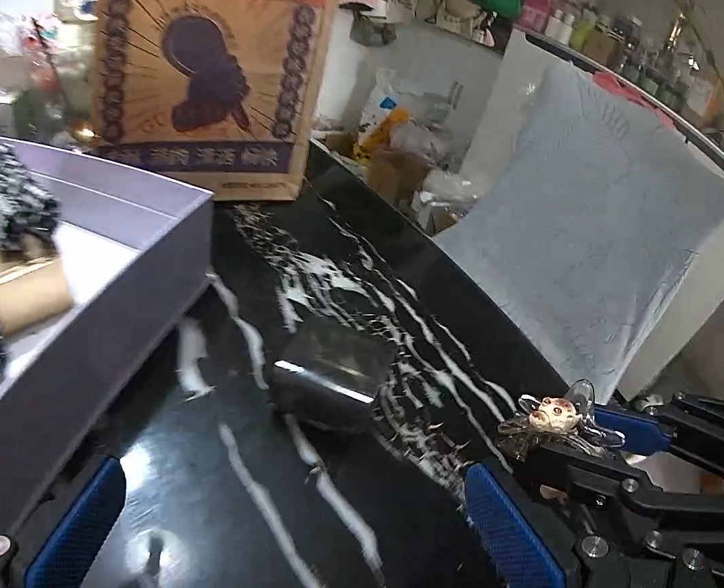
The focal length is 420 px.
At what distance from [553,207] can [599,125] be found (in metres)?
0.192

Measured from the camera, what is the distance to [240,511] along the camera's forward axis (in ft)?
0.463

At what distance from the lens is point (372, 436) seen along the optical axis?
0.185 m

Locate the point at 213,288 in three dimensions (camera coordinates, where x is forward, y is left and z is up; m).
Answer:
(0.225, 0.084, 0.004)

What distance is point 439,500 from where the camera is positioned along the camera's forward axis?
0.170m

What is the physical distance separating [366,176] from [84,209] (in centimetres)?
182.3

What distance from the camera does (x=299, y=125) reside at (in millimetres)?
275

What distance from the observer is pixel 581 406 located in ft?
0.536

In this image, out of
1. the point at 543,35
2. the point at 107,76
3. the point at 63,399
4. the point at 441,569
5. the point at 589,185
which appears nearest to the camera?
the point at 63,399

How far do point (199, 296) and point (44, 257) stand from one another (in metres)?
0.089

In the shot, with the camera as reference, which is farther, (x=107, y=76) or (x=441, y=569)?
(x=107, y=76)

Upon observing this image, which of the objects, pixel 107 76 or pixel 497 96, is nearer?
pixel 107 76

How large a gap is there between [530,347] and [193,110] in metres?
0.274

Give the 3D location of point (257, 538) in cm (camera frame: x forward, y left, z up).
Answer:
(13.5, 3.7, -9.3)

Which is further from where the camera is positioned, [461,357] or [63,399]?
[461,357]

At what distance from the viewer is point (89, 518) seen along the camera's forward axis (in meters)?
0.070

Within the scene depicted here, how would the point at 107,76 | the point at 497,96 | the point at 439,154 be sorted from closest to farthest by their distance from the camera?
the point at 107,76
the point at 497,96
the point at 439,154

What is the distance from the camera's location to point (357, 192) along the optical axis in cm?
35.9

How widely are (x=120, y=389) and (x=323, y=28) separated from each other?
246 mm

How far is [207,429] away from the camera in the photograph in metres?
0.162

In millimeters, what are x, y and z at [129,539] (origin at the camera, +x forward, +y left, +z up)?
(116, 84, -91)

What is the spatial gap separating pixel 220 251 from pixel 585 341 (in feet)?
2.120

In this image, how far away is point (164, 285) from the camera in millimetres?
175
